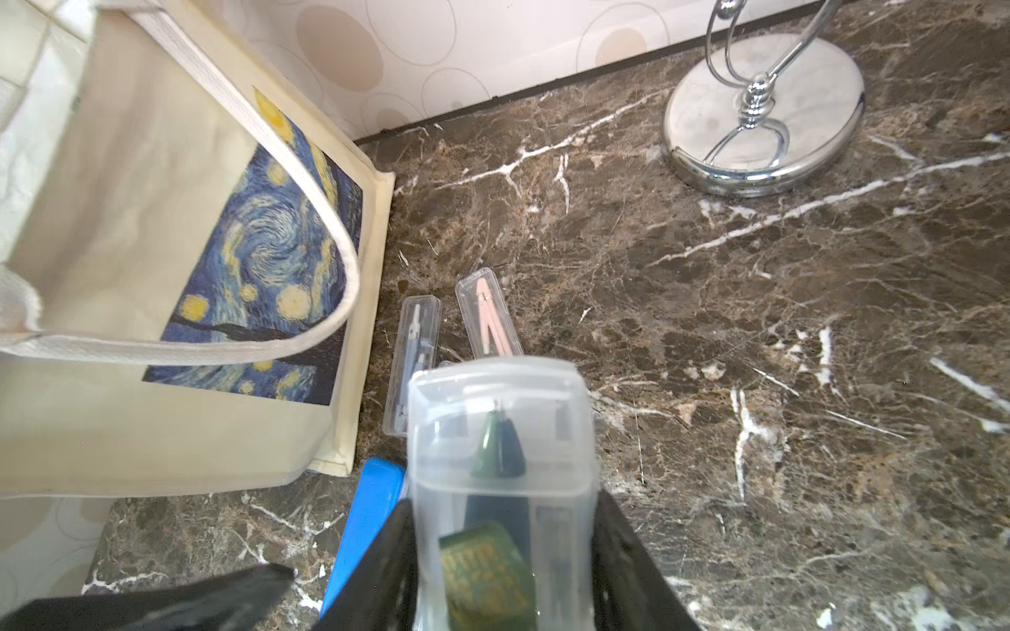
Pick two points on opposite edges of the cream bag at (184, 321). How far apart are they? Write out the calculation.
Actual size ≈ 29.2 cm
Edge pixels: (161, 493), (223, 32)
Size in pixels = √((223 - 161)² + (493 - 32)²) = 465 px
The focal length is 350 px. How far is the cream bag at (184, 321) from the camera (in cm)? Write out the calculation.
Depth = focal length × actual size / size in pixels = 350 × 29.2 / 465 = 22.0 cm
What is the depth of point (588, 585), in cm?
8.1
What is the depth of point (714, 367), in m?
0.273
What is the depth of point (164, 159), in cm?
20.6
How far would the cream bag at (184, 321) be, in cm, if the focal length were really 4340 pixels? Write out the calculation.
Depth = focal length × actual size / size in pixels = 4340 × 29.2 / 465 = 272.5 cm
